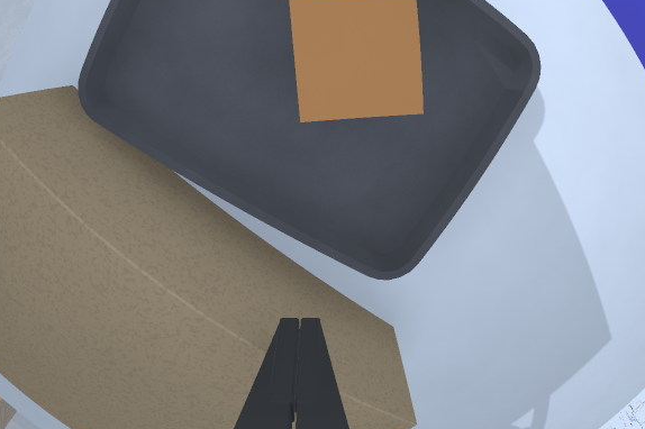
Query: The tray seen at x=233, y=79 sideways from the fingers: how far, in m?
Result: left by 0.036 m
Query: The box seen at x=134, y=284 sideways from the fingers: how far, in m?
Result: left by 0.062 m
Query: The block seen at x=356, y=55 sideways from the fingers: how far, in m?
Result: right by 0.020 m
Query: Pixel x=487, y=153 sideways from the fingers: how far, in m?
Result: right by 0.089 m
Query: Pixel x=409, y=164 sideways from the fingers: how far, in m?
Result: right by 0.055 m
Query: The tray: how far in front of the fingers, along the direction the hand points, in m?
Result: 0.068 m
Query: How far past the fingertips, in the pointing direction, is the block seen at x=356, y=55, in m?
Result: 0.021 m
